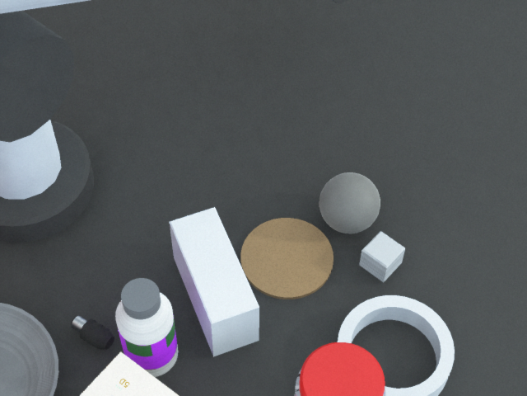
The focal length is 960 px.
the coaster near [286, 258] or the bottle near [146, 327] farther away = The coaster.
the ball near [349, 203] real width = 2.2 inches.
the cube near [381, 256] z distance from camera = 33.7 inches.
